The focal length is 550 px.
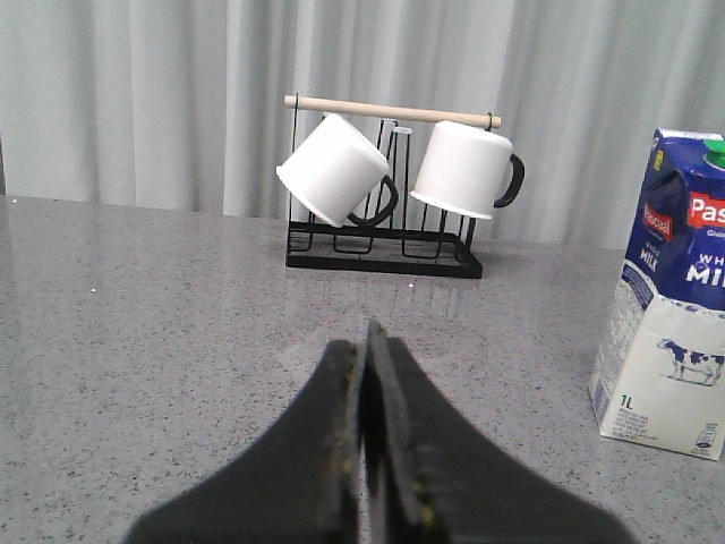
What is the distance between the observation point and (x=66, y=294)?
1.647 feet

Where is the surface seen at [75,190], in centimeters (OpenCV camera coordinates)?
(-39.1, -7.6, 75.9)

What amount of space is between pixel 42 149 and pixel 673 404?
2.498 ft

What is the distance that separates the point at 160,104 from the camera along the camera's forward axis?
2.383 feet

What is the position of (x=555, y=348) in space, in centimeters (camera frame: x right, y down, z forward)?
(17.2, 9.1, 50.1)

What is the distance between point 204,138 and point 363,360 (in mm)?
713

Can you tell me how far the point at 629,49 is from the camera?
737mm

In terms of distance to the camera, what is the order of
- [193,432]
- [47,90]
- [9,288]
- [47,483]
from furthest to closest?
[47,90]
[9,288]
[193,432]
[47,483]

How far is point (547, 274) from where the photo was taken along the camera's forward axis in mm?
684

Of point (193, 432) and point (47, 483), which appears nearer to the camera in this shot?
point (47, 483)

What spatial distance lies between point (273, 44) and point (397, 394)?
711 mm

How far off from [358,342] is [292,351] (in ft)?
0.191

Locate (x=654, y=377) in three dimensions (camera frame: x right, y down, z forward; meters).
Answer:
(0.184, 0.083, 0.355)

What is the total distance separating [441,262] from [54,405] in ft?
1.443

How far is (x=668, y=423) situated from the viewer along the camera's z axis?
364mm

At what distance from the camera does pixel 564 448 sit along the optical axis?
0.367 m

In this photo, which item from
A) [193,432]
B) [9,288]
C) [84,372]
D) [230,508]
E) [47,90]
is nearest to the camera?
[230,508]

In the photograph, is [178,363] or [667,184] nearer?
[667,184]

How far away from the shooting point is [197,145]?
0.766 meters

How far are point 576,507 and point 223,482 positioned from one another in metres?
0.037

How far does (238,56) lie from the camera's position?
2.298ft

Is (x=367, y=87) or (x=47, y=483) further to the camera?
(x=367, y=87)

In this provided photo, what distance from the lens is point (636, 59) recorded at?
74.0 centimetres
